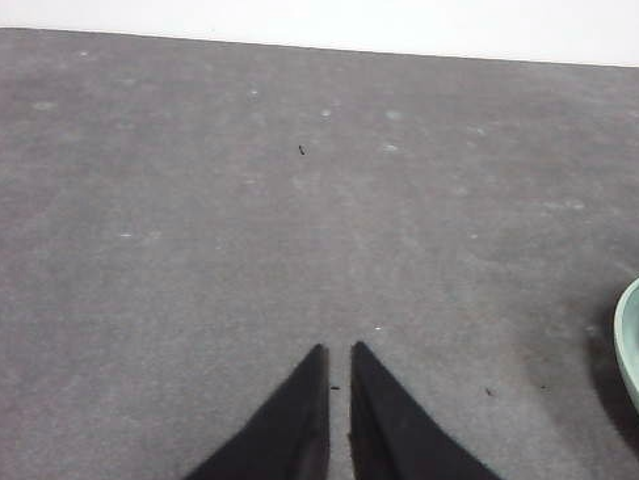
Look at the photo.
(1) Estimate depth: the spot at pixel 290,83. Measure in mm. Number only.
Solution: 595
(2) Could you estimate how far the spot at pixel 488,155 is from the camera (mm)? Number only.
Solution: 497
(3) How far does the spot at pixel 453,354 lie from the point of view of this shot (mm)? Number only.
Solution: 298
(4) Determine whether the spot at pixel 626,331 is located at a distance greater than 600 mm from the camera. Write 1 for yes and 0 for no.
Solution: 0
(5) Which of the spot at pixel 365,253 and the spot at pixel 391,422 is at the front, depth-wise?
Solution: spot at pixel 391,422
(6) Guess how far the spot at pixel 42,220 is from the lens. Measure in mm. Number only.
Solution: 363
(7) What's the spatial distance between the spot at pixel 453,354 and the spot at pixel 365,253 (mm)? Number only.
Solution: 90
